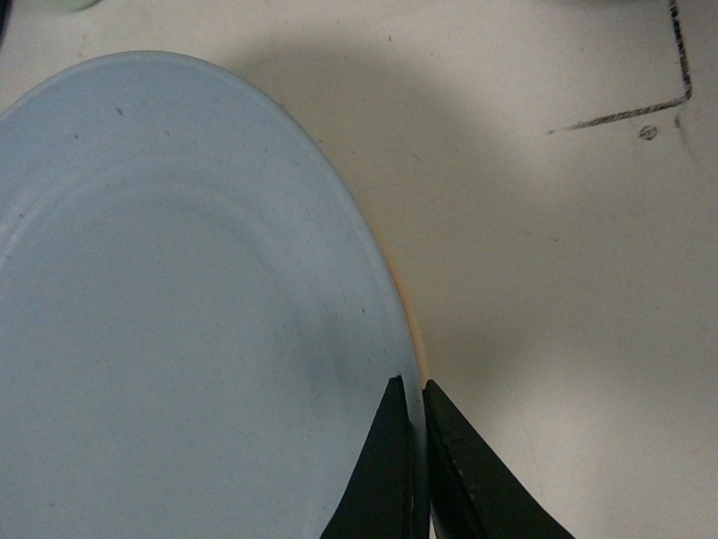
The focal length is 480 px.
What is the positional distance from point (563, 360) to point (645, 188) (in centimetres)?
5.7

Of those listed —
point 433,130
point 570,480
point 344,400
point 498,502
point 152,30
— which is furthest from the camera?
point 152,30

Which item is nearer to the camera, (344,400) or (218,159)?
(344,400)

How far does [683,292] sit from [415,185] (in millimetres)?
91

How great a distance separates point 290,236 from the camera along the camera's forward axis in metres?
0.14

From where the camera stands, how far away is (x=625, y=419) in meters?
0.14

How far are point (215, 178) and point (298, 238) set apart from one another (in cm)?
3.6

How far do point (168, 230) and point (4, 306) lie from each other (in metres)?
0.09

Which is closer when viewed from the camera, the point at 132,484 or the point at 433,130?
the point at 132,484

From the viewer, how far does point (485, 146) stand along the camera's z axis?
16.8cm

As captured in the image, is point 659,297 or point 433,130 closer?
point 659,297

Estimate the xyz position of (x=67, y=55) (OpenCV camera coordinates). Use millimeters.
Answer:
(-172, -126, 281)

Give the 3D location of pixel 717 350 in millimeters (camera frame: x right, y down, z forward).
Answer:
(100, 23, 133)

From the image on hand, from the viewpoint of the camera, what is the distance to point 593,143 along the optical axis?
15.3 centimetres

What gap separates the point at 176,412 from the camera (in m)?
0.14

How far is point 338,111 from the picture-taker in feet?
0.65

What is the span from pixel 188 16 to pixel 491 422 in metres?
0.23

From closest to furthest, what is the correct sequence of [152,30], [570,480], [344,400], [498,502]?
1. [498,502]
2. [344,400]
3. [570,480]
4. [152,30]

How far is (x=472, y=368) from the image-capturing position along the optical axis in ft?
0.52

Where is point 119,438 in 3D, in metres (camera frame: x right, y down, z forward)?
(-0.077, 0.054, 0.150)

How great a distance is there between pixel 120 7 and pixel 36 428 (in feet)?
0.73

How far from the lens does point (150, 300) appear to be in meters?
0.15

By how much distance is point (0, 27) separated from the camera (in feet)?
0.96
